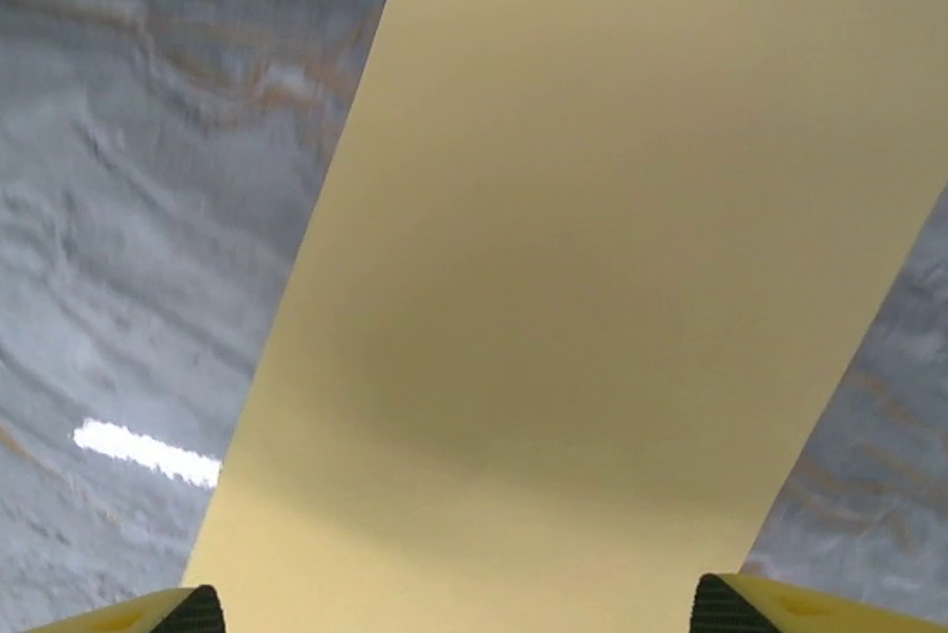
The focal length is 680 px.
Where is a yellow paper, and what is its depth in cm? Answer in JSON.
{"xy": [636, 180], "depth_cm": 11.2}
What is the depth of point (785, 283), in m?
0.11
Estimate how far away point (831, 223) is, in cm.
11.2
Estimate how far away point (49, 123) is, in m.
0.12
